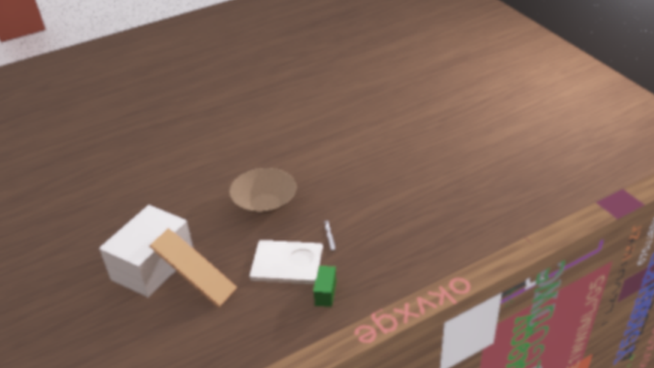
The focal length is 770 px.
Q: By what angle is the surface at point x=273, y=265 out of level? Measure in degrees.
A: 0°
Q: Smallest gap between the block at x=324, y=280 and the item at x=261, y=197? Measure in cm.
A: 14.1 centimetres
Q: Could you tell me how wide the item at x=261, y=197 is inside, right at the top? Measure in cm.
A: 10.2 centimetres
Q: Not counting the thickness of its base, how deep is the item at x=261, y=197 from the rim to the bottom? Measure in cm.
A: 3.1 centimetres
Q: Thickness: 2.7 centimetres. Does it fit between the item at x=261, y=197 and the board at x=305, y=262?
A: Yep
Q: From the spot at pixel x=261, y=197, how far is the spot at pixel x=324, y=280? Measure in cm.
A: 24.2 centimetres
